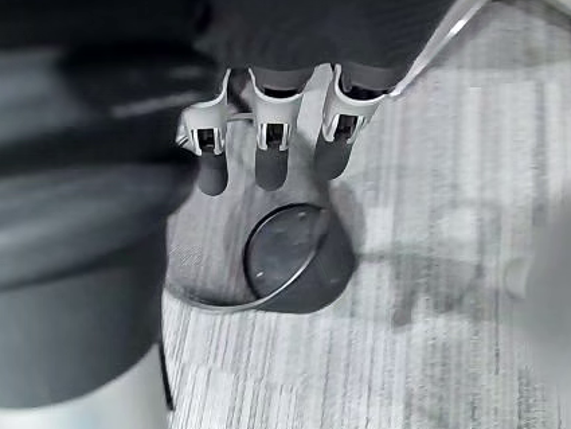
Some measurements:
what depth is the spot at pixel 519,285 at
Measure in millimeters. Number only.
560

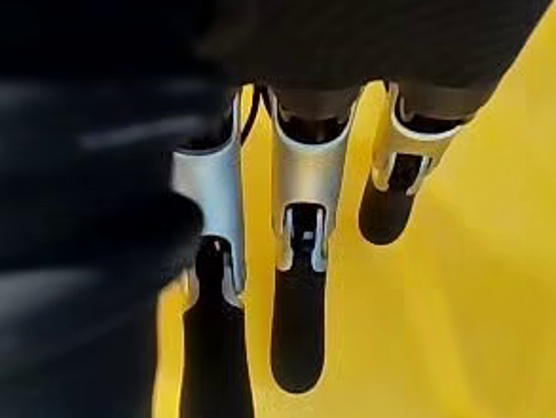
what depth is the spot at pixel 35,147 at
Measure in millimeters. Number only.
46

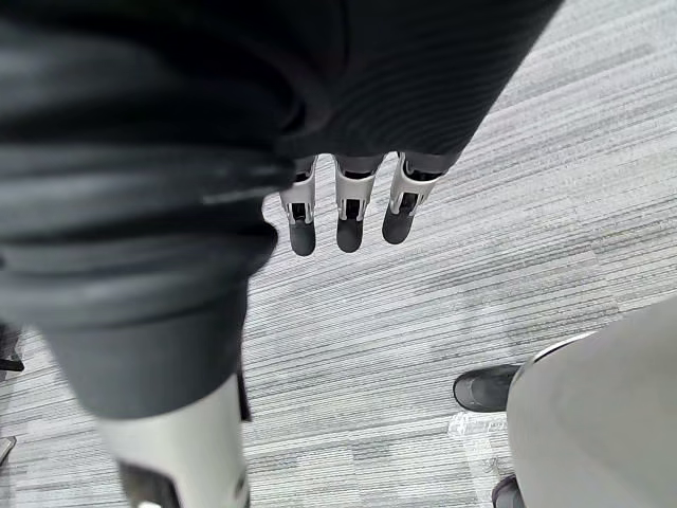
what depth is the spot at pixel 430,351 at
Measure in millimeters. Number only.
560

